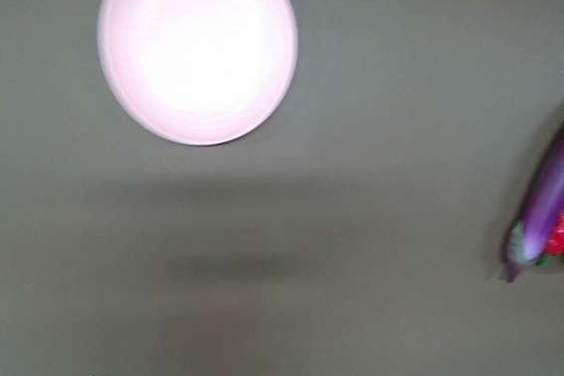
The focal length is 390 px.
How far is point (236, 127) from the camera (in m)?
0.42
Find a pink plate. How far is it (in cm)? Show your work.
Location: (199, 69)
Edges: (104, 71), (292, 71)
Apparent size = 292 - 104 = 188 px
Actual size: about 19.5 cm
Distance = focal length * actual size / apparent size = 390 * 19.5 / 188 = 40.5 cm
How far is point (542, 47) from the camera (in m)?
0.42
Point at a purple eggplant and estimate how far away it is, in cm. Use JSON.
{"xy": [529, 235], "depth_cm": 46.8}
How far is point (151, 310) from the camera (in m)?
0.50
